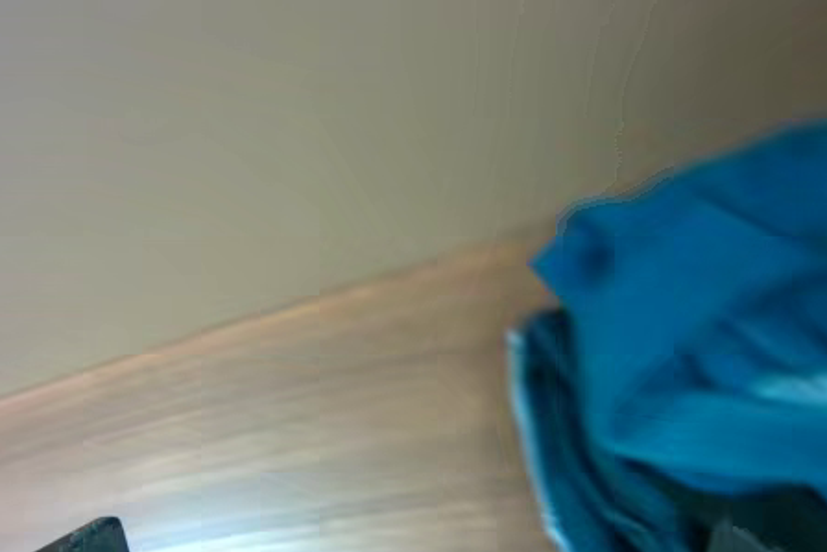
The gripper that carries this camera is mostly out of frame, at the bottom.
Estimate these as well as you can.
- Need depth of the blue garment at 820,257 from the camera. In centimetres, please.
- 25.8 cm
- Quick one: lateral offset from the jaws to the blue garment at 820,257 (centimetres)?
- Right by 16.8 cm
